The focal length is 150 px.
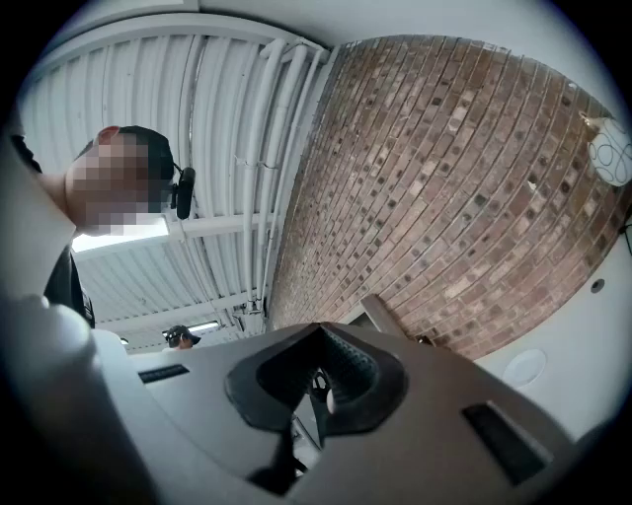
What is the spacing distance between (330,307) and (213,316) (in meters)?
3.473

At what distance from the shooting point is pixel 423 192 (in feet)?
1.714

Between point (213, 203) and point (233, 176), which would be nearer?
point (233, 176)

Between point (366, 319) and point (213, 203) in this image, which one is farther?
point (213, 203)

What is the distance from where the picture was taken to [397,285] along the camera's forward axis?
68.8cm

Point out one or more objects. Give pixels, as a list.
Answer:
- brick wall (475, 178)
- plate (522, 367)

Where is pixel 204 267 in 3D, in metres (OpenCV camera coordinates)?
(-1.740, 0.256, 1.943)

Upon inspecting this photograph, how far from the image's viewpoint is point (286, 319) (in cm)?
223.5

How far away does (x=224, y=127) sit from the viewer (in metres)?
0.980

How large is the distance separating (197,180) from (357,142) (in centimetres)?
153.6

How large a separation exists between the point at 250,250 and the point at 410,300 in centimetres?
162.4

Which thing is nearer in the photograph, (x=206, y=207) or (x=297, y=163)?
(x=297, y=163)

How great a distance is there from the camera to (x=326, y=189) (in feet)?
3.323

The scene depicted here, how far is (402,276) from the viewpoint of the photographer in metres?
0.660

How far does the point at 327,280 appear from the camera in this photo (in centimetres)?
117.4

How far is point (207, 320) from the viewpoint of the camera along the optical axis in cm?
305.8

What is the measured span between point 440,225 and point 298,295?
1523 mm

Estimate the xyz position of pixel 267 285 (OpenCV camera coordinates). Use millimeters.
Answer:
(-1012, 666, 2754)
